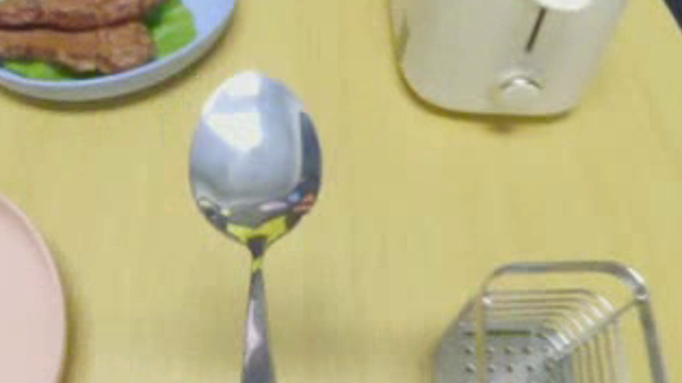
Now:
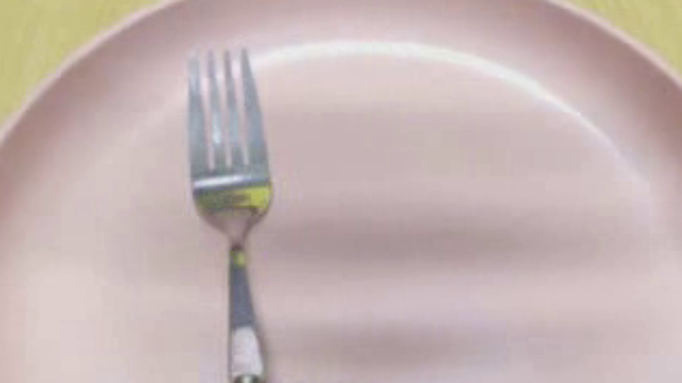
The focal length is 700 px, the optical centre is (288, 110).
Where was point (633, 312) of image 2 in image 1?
[2, 366]
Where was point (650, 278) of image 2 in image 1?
[18, 351]
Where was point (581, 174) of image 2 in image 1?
[3, 293]
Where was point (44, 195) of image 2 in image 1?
out of view
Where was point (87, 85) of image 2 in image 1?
out of view
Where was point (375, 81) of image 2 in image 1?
out of view
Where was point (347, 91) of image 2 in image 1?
out of view
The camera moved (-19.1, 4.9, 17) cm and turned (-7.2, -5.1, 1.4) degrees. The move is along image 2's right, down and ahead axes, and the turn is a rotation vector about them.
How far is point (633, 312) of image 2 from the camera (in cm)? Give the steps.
Same point in image 1: (2, 366)
Lens distortion: too large to triangulate
Depth: about 15.0 cm
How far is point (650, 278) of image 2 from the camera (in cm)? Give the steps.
Same point in image 1: (18, 351)
Lens distortion: too large to triangulate
Depth: about 15.5 cm
